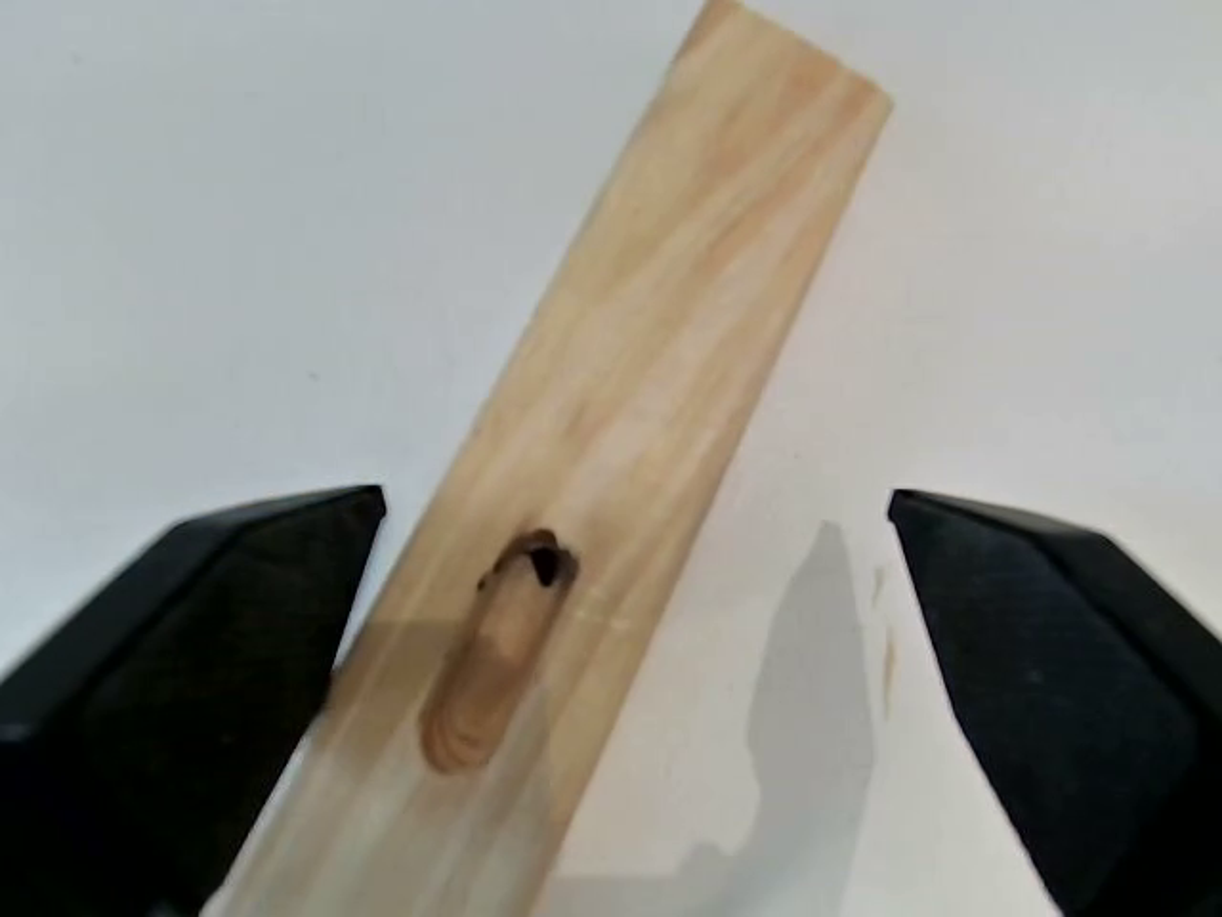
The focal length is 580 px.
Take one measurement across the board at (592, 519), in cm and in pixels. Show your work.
Physical size ~ 4.2 cm
Edges: (461, 450), (680, 566)
Apparent size = sqrt((680 - 461)**2 + (566 - 450)**2) = 248 px
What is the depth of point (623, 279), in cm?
10.6
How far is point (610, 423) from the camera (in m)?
0.100
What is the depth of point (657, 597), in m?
0.096
